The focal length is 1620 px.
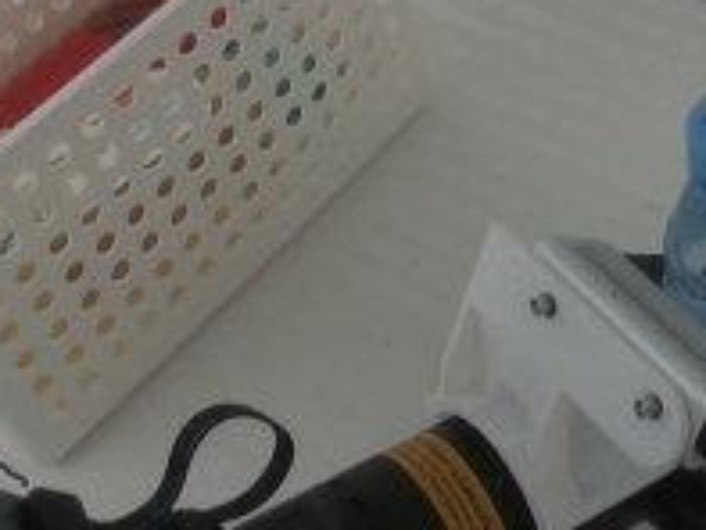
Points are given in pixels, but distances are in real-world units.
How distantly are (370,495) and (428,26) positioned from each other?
362 millimetres

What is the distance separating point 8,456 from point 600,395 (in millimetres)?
287

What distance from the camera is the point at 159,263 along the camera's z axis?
0.623m

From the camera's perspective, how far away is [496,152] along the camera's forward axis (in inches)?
27.13

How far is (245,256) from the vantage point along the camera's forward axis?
0.665 metres

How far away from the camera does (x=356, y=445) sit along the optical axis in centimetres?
60.8

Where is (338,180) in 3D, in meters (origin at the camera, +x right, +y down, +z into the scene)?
(-0.006, -0.035, 0.690)

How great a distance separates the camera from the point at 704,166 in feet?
1.425

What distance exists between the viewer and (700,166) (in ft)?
1.431

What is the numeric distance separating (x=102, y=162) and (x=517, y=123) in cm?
19.9

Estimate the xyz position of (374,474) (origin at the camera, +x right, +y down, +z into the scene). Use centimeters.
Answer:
(0.6, 5.6, 44.2)

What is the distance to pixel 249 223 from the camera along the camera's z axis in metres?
0.657

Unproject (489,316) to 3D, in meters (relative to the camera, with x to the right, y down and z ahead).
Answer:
(0.038, 0.015, 0.454)

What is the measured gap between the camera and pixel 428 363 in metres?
0.624

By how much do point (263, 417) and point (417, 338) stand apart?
66 mm

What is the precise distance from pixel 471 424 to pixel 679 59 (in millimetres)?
302

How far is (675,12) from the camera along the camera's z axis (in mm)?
718
